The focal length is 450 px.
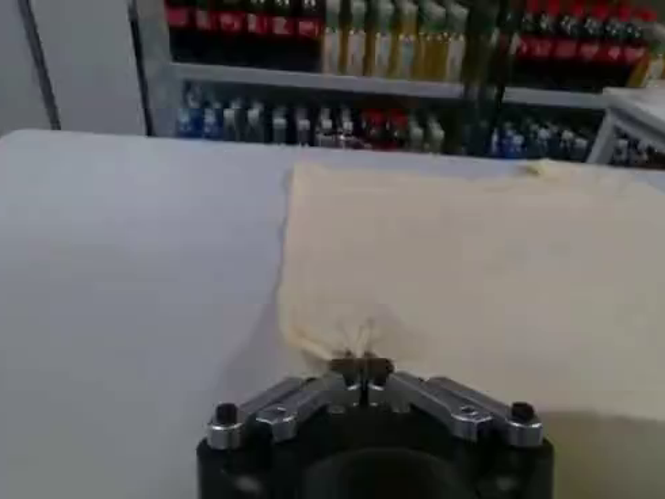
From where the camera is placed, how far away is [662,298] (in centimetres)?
41.7

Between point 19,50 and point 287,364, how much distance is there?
2.133 m

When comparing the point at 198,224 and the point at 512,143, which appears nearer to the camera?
the point at 198,224

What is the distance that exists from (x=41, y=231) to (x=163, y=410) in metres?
0.253

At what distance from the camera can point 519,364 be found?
13.03 inches

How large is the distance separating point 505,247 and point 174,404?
35.7cm

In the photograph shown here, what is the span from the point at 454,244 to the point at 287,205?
186 millimetres

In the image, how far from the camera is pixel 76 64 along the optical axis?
1.847 metres

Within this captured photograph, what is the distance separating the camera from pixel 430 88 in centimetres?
132.8

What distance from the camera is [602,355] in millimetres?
347

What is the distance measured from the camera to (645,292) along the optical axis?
0.425 m

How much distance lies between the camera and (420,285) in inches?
15.81

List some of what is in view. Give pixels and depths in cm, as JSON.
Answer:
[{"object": "fabric", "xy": [359, 339], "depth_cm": 33.7}]

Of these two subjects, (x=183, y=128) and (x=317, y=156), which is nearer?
(x=317, y=156)

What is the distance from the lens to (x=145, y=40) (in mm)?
1200

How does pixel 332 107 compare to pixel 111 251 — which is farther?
pixel 332 107

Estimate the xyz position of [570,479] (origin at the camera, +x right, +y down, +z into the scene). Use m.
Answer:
(0.140, 0.135, 0.258)

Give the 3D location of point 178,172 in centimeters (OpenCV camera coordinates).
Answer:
(-19.0, -9.4, 55.0)
